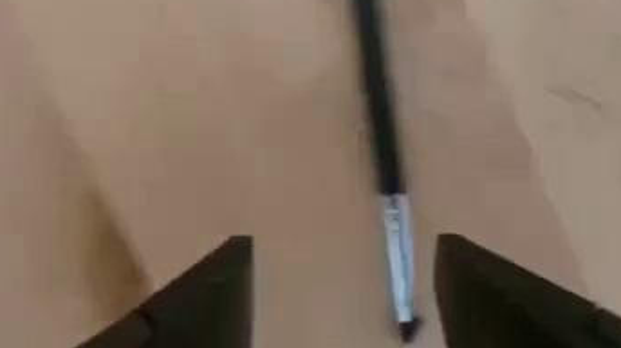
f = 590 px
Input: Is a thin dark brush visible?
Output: Yes
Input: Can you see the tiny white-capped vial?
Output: No
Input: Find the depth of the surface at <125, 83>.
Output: About 13.5 cm
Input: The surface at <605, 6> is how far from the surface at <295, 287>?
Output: About 10.0 cm
